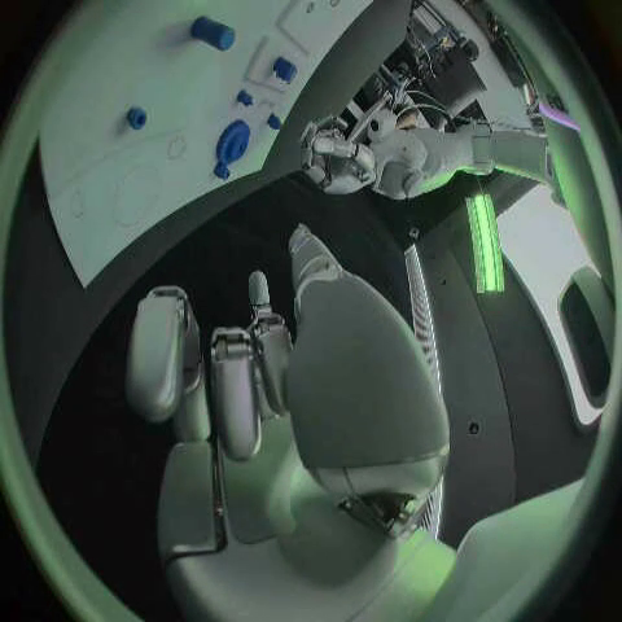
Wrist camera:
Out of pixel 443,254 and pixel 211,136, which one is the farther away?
pixel 443,254

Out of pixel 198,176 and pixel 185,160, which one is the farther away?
pixel 198,176

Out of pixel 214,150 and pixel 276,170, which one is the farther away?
pixel 276,170

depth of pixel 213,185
about 9.9 in

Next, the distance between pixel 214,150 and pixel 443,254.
about 103.2 in

